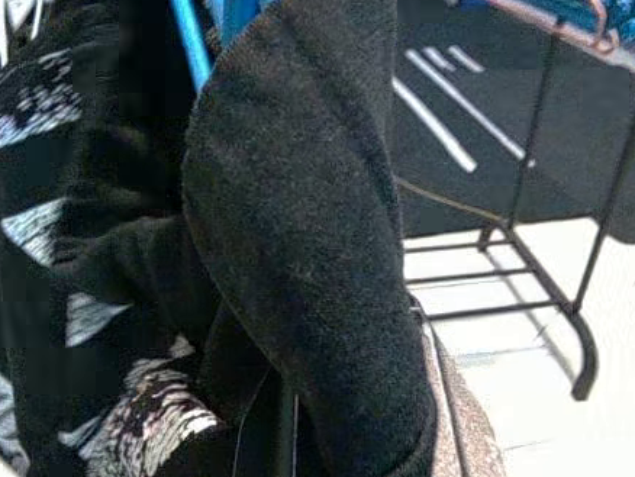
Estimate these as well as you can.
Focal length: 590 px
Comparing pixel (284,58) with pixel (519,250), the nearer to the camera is pixel (284,58).
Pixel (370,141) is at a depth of 0.071 m.
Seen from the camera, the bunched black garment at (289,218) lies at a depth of 0.068 m.
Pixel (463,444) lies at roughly 0.068 m from the camera.
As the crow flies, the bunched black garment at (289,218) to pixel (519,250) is 1.266 m.
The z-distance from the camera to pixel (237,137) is 0.070 m.
